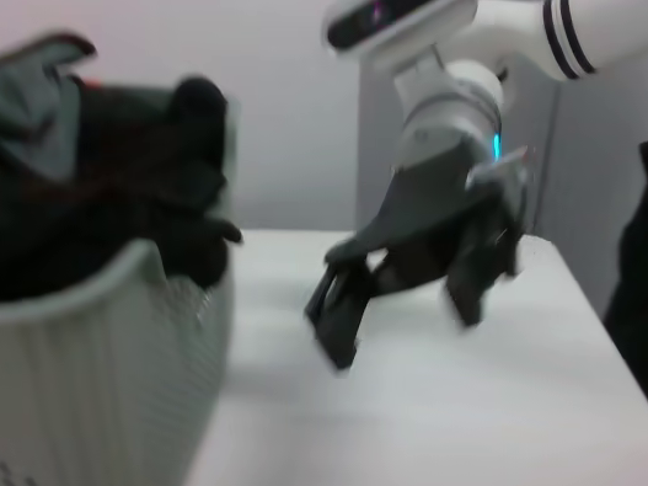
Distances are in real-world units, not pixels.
**Question:** Please determine how far apart point (594,230) and point (456,372) are.
**Answer:** 115.8 centimeters

**Question:** Please determine how far apart point (148,353) and point (171,25) are.
**Answer:** 49.1 centimeters

**Question:** Please determine how far apart point (285,311) and point (48,390) are.
**Answer:** 35.1 centimeters

**Question:** Tell me if point (285,311) is farther away than point (48,390). Answer yes or no.
**Answer:** yes

**Question:** Does the camera see point (456,372) at a greater distance than point (594,230)? Answer yes or no.
**Answer:** no

**Question:** When you look at this photo, can you tell me which of the two, point (231,362) or point (148,353), is positioned farther away from the camera that took it?
**Answer:** point (231,362)

